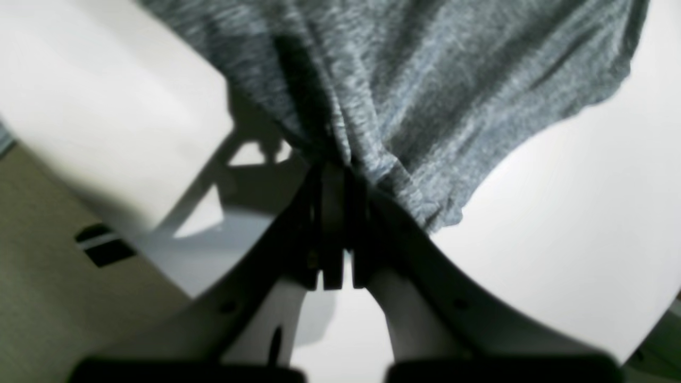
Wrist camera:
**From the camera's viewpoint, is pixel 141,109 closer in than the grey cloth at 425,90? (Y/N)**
Y

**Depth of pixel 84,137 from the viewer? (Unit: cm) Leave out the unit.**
11.7

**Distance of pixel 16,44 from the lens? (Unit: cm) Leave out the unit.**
10.1

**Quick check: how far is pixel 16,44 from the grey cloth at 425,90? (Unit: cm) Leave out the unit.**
16.7

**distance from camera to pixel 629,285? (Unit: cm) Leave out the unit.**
36.8

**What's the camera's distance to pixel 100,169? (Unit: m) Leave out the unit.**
0.122

